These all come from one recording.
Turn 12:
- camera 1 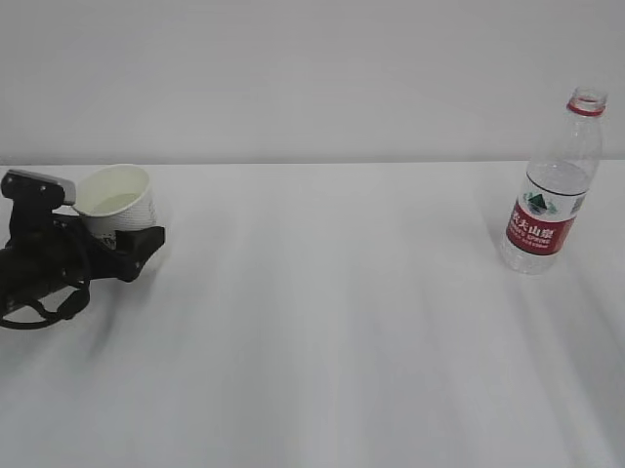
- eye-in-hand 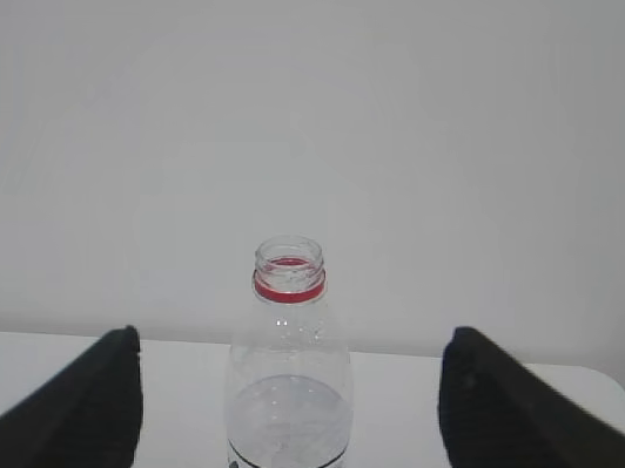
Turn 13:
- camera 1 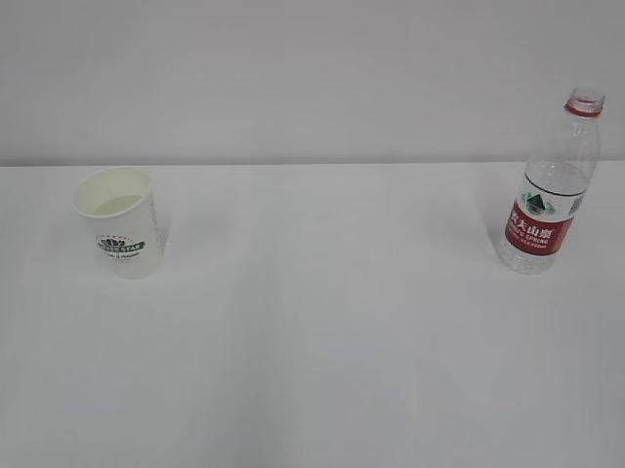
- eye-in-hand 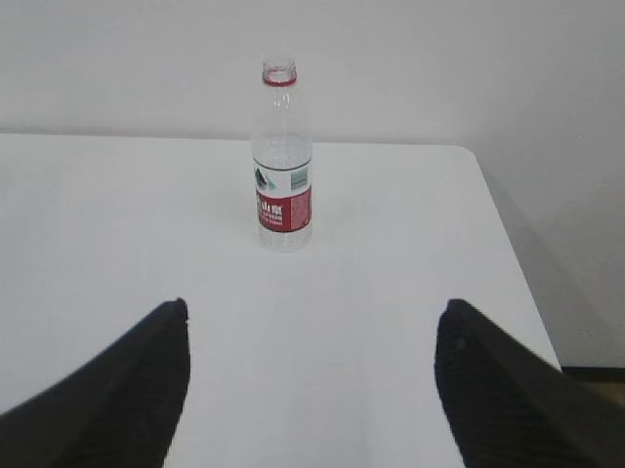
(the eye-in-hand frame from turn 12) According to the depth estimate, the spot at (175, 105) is 440mm from the camera.
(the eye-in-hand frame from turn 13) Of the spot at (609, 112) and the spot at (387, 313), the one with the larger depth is the spot at (609, 112).
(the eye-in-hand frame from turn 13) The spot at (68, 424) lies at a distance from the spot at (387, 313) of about 443mm.
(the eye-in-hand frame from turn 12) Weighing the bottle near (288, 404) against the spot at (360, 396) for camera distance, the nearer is the bottle near (288, 404).
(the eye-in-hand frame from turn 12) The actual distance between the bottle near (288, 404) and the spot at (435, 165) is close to 259mm.
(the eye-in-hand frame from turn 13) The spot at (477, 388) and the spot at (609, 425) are 28mm apart.
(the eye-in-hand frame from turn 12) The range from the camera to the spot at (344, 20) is 404mm.
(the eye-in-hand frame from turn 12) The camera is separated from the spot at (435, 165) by 452mm.
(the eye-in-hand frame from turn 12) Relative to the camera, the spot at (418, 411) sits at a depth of 469mm.
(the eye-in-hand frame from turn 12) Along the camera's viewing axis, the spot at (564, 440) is 78mm out.
